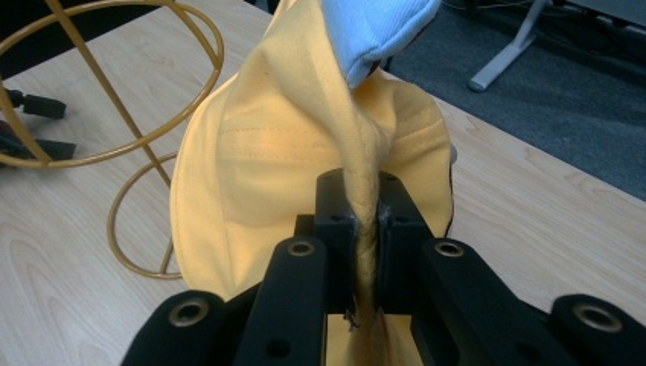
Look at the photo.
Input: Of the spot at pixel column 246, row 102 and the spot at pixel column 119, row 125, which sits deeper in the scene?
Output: the spot at pixel column 119, row 125
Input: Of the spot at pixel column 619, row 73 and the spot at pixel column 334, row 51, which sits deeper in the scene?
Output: the spot at pixel column 619, row 73
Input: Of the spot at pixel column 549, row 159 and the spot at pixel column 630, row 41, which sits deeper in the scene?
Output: the spot at pixel column 630, row 41
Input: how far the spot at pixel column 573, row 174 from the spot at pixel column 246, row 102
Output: 40.6 centimetres
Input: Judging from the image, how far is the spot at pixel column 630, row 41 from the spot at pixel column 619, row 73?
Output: 20.4 centimetres
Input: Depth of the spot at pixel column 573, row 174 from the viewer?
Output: 38.3 centimetres
